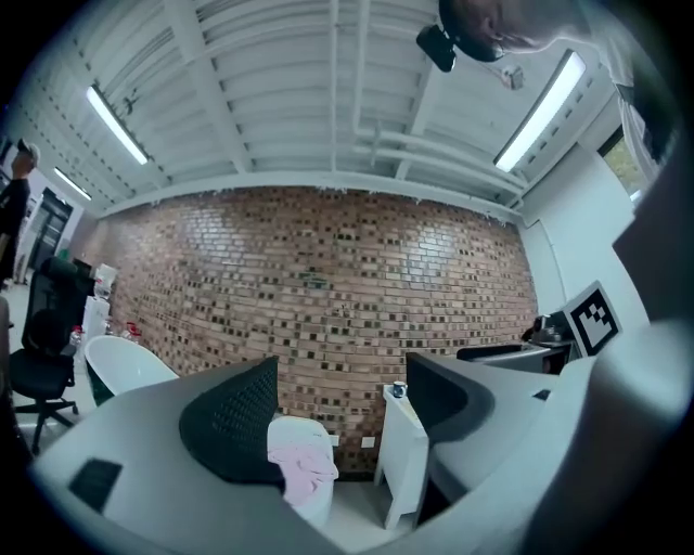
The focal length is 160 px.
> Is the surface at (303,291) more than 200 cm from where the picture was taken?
No
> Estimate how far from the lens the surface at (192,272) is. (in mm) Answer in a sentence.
Looking through the camera, the surface at (192,272) is about 1161 mm away.
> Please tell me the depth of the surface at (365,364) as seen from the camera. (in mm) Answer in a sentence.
The z-distance from the camera to the surface at (365,364) is 1015 mm.
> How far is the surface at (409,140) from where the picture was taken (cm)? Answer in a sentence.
The camera sees the surface at (409,140) at a depth of 106.5 cm.
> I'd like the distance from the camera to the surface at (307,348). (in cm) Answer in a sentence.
From the lens, the surface at (307,348) is about 103.6 cm away.
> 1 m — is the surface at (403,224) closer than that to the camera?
No
